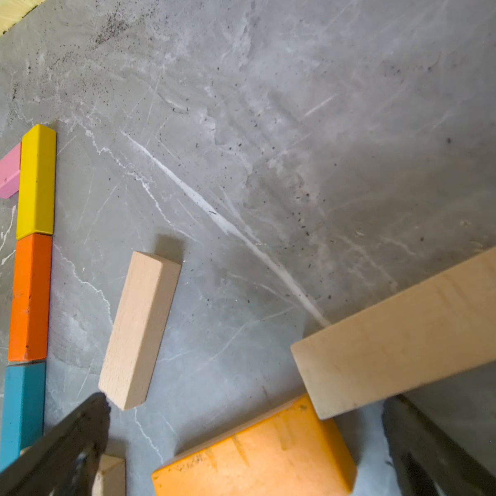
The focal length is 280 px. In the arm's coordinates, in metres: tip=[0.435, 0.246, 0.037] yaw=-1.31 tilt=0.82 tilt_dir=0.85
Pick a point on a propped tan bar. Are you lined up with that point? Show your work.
Propped tan bar: at (435, 327)
Going straight down, the gripper lands at: (277, 387)
Gap right in the picture: about 0.058 m
Gap up in the picture: about 0.026 m
Picture right, in the arm's axes = (cos(yaw), sin(yaw)) = (cos(-1.31), sin(-1.31)) = (0.258, -0.966)
Picture up, in the arm's axes = (-sin(yaw), cos(yaw)) = (0.966, 0.258)
Move = gap right * picture right + gap up * picture up = 0.058 * (0.258, -0.966) + 0.026 * (0.966, 0.258) = (0.040, -0.049) m
Goal = tip + move = (0.435, 0.246) + (0.040, -0.049) = (0.475, 0.197) m
Length of the move = sqrt(0.040^2 + (-0.049)^2) = 0.063 m
Lined up (within 0.02 m)? 0.063 >= 0.02, so no
